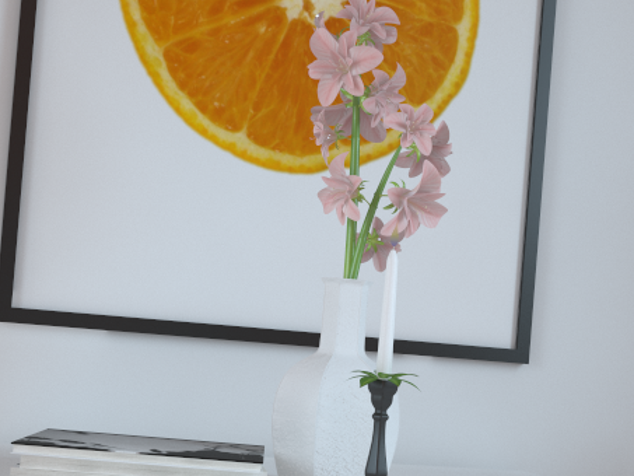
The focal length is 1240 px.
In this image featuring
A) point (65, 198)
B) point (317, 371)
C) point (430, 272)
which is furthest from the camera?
point (430, 272)

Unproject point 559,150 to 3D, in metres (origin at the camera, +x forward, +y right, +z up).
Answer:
(1.95, 0.37, 0.13)

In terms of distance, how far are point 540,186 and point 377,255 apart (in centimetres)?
56

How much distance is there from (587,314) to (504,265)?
17cm

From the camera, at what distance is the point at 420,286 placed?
6.08 feet

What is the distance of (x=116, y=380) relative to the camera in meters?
1.71

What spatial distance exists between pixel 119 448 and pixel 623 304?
995 millimetres

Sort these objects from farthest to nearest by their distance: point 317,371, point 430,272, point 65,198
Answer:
point 430,272
point 65,198
point 317,371

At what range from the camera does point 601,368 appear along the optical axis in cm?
196

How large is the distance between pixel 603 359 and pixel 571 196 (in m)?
0.26

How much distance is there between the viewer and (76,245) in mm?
1697

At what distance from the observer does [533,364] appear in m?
1.92

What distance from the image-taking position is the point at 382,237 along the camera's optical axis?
144 centimetres

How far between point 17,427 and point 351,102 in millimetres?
638

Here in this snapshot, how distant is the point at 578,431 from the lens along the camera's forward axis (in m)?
1.94

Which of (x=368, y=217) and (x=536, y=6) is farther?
(x=536, y=6)

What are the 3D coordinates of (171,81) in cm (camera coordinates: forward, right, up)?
(175, -20, 22)

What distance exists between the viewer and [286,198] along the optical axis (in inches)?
70.8

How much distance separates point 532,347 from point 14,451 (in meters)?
0.93

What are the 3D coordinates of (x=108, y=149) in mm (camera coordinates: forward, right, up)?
(1720, -289, 122)

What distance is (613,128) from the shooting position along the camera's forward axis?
199 centimetres

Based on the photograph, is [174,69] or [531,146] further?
[531,146]
